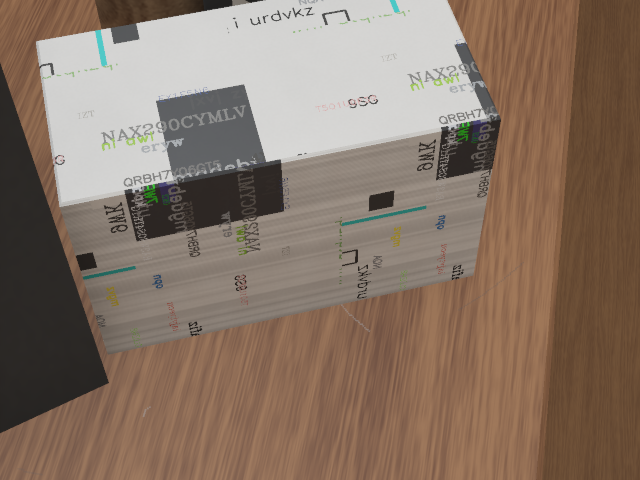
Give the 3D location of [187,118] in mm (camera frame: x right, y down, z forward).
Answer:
(-37, -34, 321)

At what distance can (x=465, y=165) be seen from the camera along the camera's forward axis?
0.334 meters

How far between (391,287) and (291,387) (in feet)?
0.158

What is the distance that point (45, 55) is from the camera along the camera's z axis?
1.101 feet

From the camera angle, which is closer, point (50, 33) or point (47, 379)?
point (47, 379)

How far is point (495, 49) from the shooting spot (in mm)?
448

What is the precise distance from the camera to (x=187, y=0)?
41.8 cm

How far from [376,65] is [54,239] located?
10.6 centimetres

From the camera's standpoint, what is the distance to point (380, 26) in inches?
13.43

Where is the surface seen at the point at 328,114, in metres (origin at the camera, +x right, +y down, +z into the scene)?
(0.002, -0.035, 0.321)

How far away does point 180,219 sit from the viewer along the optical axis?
0.321 meters

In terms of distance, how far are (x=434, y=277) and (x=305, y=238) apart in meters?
0.058

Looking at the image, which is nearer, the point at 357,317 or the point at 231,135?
the point at 231,135

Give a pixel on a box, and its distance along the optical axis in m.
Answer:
(266,160), 0.311 m

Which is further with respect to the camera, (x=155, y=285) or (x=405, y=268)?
(x=405, y=268)

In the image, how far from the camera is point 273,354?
0.369m

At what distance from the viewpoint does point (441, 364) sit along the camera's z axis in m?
0.366

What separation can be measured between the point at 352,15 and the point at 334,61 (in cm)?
2.0
